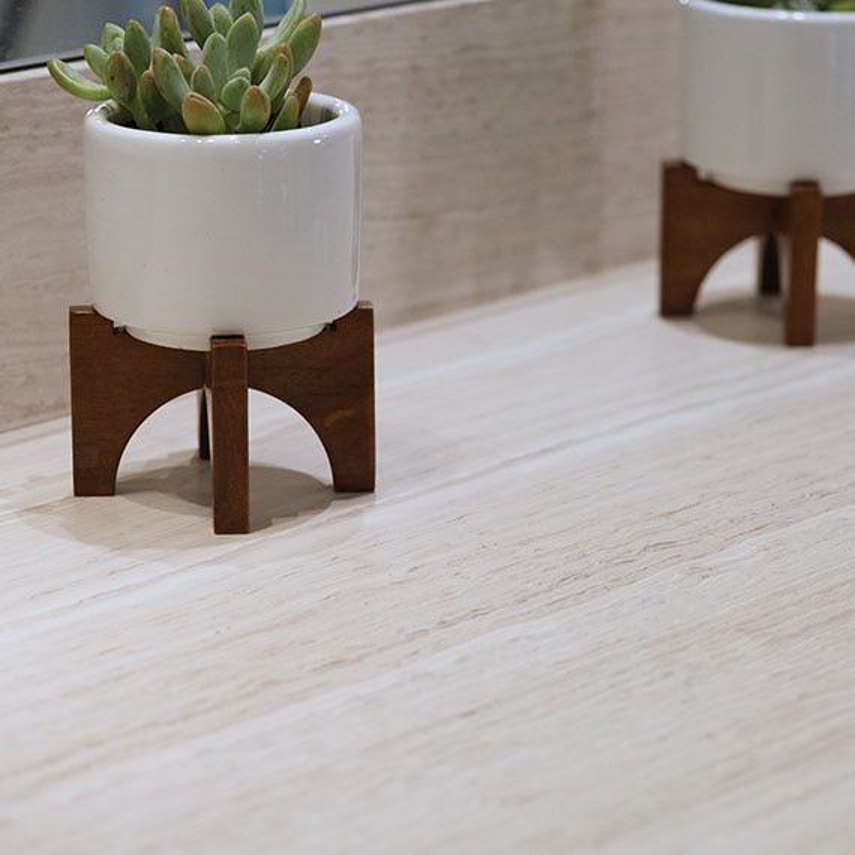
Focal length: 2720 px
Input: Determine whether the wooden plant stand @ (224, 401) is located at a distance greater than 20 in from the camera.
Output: yes
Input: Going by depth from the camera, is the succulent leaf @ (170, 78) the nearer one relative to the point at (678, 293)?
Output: yes
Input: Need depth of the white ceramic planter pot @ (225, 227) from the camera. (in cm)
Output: roughly 106.1 cm
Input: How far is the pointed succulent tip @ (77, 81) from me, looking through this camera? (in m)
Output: roughly 1.094 m
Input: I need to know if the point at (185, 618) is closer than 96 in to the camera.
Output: yes
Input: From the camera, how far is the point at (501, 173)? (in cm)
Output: roughly 139.2 cm
